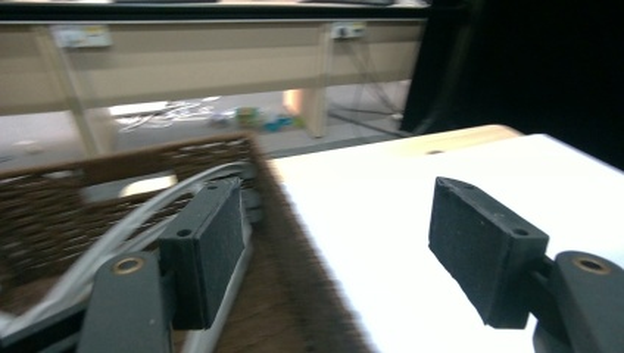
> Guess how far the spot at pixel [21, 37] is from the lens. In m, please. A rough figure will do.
1.23
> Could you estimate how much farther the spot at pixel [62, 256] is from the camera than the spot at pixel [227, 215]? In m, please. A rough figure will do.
0.24
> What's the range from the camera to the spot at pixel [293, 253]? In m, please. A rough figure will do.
0.26
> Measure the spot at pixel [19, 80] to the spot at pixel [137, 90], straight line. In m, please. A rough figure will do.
0.43
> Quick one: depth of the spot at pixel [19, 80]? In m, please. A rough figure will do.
1.31
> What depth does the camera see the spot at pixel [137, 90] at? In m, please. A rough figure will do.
1.51
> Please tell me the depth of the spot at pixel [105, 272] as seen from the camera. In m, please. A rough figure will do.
0.06
